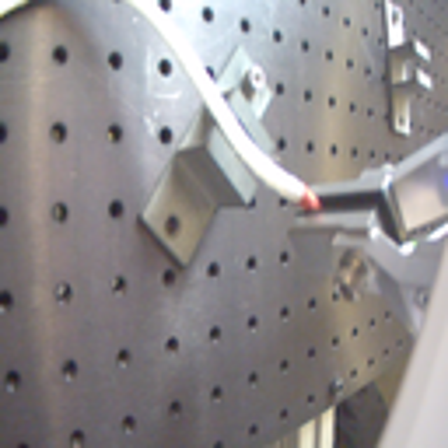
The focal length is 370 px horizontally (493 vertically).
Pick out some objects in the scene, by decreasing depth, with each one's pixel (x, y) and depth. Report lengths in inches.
1. gray metal bracket: [404, 57], 11.2 in
2. gray metal bracket: [204, 176], 6.6 in

